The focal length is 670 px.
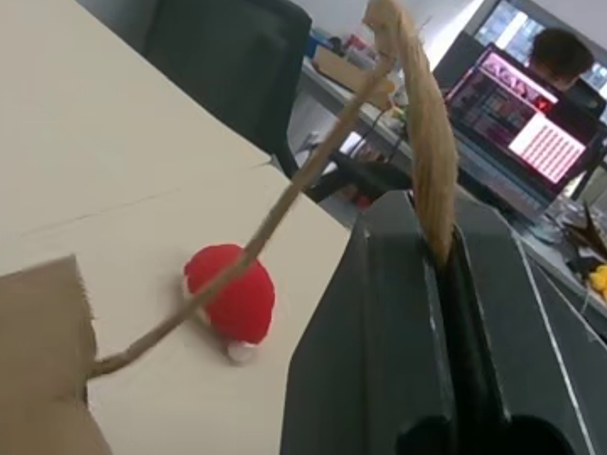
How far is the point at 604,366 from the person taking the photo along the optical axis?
2.53 inches

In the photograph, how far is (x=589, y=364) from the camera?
6.3cm

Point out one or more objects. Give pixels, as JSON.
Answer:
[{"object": "lit monitor", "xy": [523, 115]}]

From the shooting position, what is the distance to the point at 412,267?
0.070 m

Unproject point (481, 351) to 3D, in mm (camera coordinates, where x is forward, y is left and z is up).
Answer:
(62, -16, -11)

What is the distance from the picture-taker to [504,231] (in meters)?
0.075

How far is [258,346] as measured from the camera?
1.399 ft

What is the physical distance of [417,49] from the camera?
0.075 meters

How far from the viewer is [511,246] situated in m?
0.073

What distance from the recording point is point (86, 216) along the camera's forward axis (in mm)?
440
